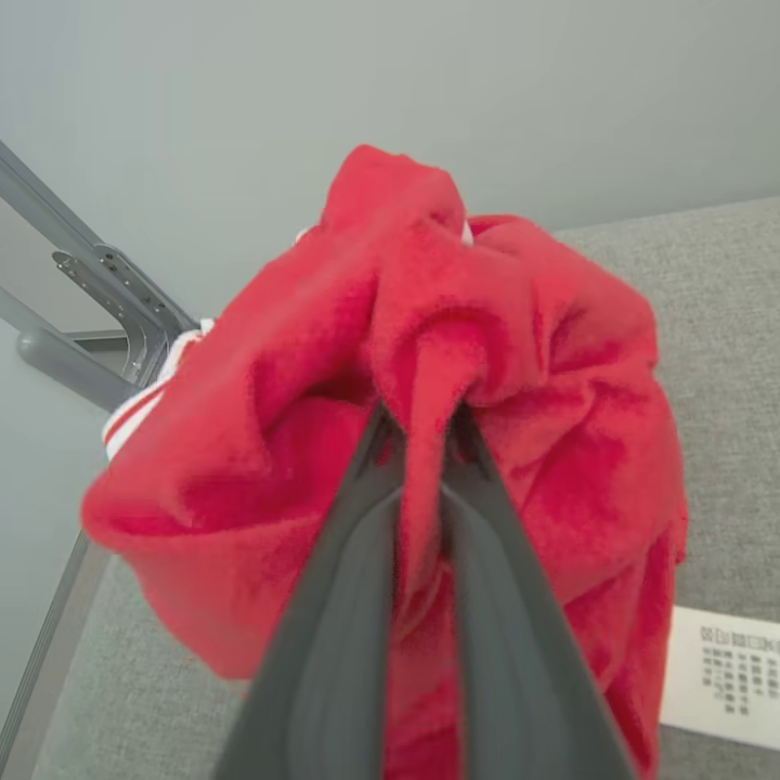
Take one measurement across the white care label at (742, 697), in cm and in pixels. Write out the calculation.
Real size ≈ 2.6 cm
Endpoints: (735, 741), (756, 620)
Size in the image = √((756 - 735)² + (741 - 620)²) = 123 px
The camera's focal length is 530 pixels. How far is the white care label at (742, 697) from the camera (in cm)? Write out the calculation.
Distance from the camera = focal length × real size / size in the image = 530 × 2.6 / 123 = 11.2 cm
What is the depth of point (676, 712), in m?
0.116
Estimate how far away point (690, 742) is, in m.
0.113
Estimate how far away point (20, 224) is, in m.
0.565
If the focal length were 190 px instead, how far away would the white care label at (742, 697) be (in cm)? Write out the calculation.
Distance from the camera = focal length × real size / size in the image = 190 × 2.6 / 123 = 4.0 cm
